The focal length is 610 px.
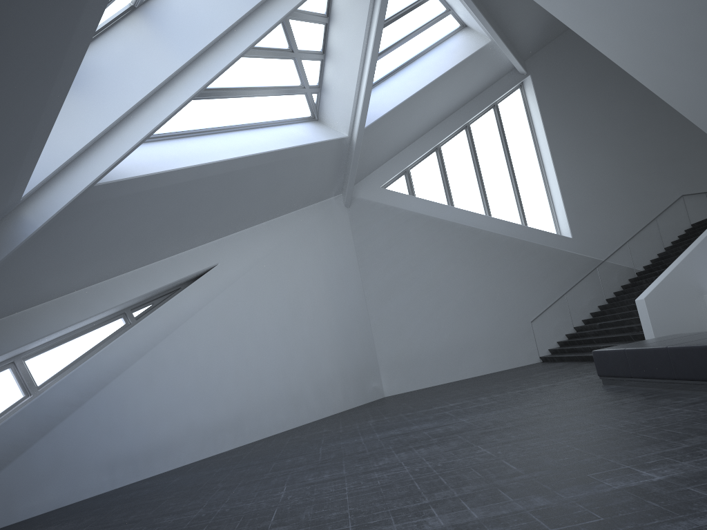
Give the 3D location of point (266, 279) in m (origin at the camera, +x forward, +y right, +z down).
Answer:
(13.74, -1.96, 0.32)

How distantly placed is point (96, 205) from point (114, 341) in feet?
7.43

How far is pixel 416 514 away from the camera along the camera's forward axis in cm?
450

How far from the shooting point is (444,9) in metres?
17.8

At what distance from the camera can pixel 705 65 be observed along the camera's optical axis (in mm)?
12244

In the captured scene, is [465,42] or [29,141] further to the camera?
[465,42]

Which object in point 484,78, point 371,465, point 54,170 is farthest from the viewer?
point 484,78

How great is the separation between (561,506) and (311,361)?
35.4 ft

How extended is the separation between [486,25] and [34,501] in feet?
51.2

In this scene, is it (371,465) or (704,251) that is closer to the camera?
(371,465)

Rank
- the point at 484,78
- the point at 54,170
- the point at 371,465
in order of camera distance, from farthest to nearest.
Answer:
the point at 484,78 → the point at 54,170 → the point at 371,465

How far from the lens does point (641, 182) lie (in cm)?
2169

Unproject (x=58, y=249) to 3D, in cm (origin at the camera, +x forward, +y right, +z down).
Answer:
(903, -435, -23)

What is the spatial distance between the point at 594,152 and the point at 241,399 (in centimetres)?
1550

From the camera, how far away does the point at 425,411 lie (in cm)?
1134

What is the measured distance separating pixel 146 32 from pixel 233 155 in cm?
341

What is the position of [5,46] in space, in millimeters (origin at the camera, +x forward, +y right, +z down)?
(3552, -2017, -1268)

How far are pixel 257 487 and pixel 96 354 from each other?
414 centimetres

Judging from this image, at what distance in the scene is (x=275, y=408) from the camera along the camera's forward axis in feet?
42.3

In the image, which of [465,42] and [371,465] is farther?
[465,42]

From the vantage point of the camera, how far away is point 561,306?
19621 mm

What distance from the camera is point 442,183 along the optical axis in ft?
65.2

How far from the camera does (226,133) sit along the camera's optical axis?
42.6 feet
